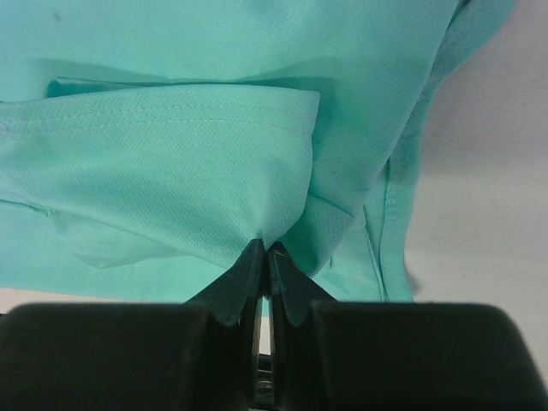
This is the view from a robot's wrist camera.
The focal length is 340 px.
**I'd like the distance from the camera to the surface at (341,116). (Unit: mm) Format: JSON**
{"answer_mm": 142}

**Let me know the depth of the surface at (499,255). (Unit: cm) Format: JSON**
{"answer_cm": 18.6}

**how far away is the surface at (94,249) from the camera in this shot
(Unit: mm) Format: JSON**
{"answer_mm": 219}

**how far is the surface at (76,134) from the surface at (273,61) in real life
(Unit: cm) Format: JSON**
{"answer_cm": 9.8}

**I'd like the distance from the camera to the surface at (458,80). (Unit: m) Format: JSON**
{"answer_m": 0.130}

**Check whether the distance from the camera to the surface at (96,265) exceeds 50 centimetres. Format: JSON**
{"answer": false}

